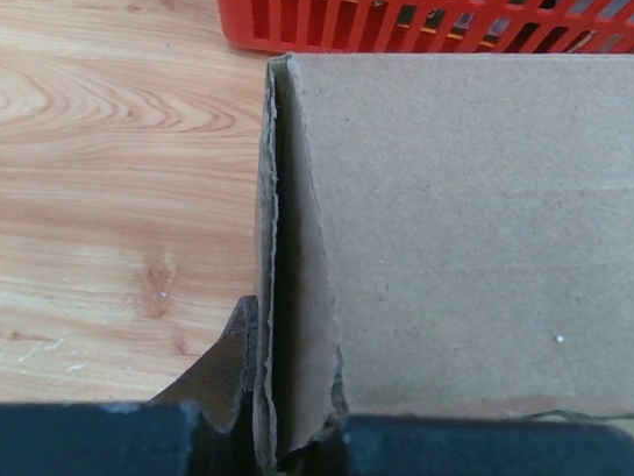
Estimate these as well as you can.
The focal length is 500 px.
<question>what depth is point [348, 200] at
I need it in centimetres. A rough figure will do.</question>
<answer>Roughly 9 cm.</answer>
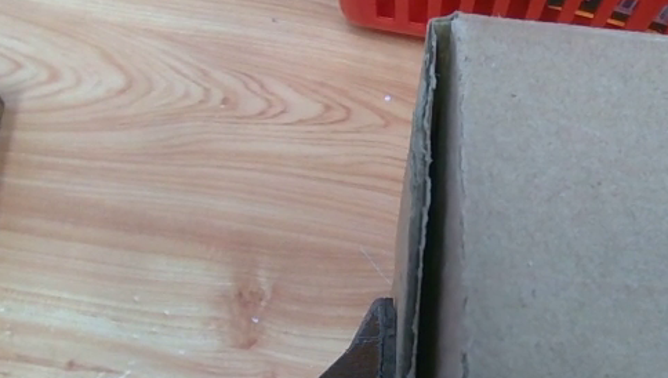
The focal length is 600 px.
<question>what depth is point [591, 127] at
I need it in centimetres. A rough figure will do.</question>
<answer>Roughly 10 cm.</answer>
